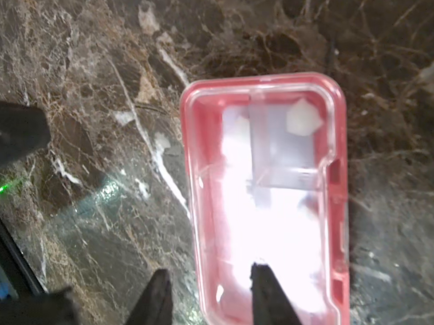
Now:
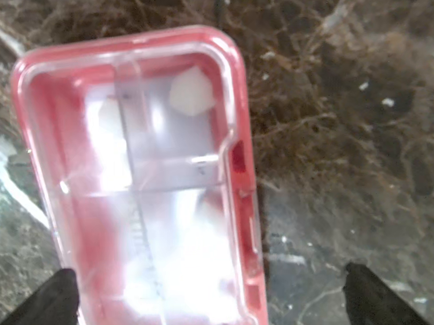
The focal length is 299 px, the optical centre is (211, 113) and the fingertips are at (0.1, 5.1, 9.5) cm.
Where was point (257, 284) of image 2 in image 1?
[342, 280]
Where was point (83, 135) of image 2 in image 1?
[220, 140]
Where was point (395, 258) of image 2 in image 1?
out of view
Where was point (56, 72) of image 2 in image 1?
[210, 95]
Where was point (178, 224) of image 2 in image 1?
[281, 215]
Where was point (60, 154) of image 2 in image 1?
[202, 151]
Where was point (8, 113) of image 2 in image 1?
[169, 119]
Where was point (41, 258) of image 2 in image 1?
[174, 226]
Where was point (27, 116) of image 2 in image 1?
[188, 123]
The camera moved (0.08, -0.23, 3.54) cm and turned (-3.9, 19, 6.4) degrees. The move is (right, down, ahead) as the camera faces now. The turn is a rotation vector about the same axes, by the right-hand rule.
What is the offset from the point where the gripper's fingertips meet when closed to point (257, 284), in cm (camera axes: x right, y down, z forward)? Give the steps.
Match in image 1: (342, 280)
Lens distortion: small
Corrected for the turn = (342, 280) rotated by (3.9, -19, -6.4) degrees = (247, 233)
Disparity in y = 233 - 284 = -51 px
Pixels from centre = 233 - 113 = 120 px
Depth = (focal length × move down - pixels from centre × move ahead) / disparity = (299 × (-0.23) - 120 × 3.54) / (-51) = (-68.77 - 424.8) / (-51) = -493.57 / (-51) = 9.7 cm
Right of the camera ≈ 1.5 cm
Down from the camera ≈ 5.2 cm
From the fingertips = (right, down, depth) - fingertips = (1.5, 5.2, 9.7) - (0.1, 5.1, 9.5) = (1.4, 0.1, 0.2) cm
Between the fingers? yes
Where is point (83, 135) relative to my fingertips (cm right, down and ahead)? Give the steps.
Match in image 1: (220, 140)
Lens distortion: small
Corrected for the turn = (220, 140) rotated by (3.9, -19, -6.4) degrees = (120, 125)
Disparity in x = 120 - 83 = 37 px
Pixels from centre = 120 - 211 = -91 px
Depth = (focal length × move right - pixels from centre × move ahead) / disparity = (299 × 0.08 - (-91) × 3.54) / 37 = (23.92 - (-322.14)) / 37 = 346.06 / 37 = 9.4 cm
Right of the camera = (x - centre x) × depth / focal length = (83 - 211) × 9.4 / 299 = -4.0 cm
Down from the camera = (y - centre y) × depth / focal length = (135 - 113) × 9.4 / 299 = 0.7 cm
From the fingertips = (right, down, depth) - fingertips = (-4.0, 0.7, 9.4) - (0.1, 5.1, 9.5) = (-4.1, -4.4, -0.1) cm
Between the fingers? no
